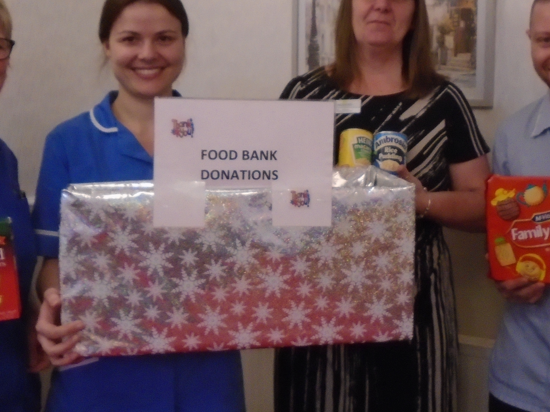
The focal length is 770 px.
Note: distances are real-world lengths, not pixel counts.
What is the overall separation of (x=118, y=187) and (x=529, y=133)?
1002mm

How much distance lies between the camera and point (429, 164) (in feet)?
5.68

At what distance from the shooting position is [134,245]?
4.04ft

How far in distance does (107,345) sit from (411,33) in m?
1.02

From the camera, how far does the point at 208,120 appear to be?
125 centimetres

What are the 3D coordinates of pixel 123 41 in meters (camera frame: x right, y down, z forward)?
(-0.28, -0.31, 1.43)

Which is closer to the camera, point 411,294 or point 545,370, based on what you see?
point 411,294

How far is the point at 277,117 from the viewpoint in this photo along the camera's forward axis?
1.26m

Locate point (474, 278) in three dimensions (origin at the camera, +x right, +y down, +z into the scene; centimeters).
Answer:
(61, 22, 235)

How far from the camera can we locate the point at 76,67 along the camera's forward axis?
2.72m

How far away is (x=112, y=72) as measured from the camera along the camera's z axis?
2.39m

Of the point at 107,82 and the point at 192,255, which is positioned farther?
the point at 107,82

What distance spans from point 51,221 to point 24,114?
48.0 inches

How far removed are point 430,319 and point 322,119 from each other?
29.0 inches

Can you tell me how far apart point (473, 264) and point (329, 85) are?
842 mm

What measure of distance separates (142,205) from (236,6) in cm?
170

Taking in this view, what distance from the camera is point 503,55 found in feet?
7.38

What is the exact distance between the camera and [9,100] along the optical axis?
8.10 ft

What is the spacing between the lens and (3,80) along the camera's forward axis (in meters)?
1.47

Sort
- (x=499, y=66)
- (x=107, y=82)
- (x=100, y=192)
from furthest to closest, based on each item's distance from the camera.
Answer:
(x=107, y=82)
(x=499, y=66)
(x=100, y=192)

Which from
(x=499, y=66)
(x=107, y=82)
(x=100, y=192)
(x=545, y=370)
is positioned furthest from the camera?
(x=107, y=82)

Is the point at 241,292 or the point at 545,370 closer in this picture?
the point at 241,292

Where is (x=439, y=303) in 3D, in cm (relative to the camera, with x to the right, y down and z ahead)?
(39, 23, 182)
